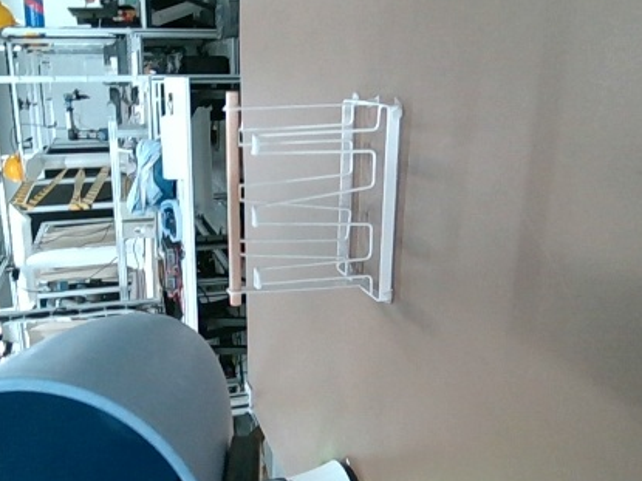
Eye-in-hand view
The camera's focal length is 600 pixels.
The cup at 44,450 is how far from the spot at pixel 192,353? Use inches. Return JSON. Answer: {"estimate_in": 2.3}
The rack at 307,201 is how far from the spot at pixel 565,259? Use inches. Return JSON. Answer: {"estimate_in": 23.3}
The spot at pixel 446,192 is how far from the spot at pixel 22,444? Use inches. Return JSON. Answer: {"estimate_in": 19.4}
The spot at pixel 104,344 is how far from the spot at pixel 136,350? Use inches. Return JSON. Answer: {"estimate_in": 0.3}
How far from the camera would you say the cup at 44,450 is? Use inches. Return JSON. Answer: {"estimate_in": 6.9}
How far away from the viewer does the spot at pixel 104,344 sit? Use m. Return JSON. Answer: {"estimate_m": 0.147}
